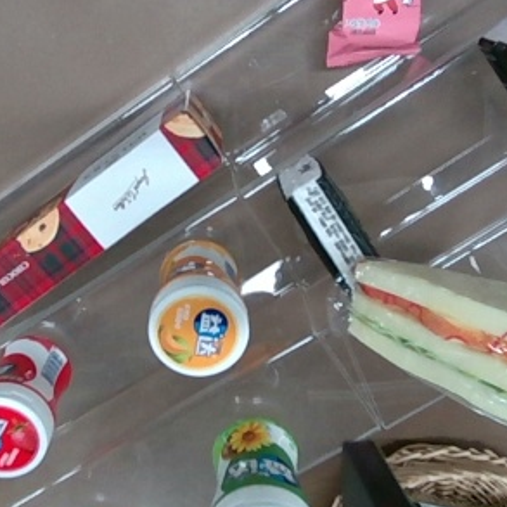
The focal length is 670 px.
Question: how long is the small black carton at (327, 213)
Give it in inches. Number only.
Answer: 2.6

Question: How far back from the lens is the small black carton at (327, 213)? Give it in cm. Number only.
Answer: 36.9

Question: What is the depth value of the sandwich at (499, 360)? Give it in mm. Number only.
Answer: 312

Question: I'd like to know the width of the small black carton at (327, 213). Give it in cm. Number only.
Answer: 2.9

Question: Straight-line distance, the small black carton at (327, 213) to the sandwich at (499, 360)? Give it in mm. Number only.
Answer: 114

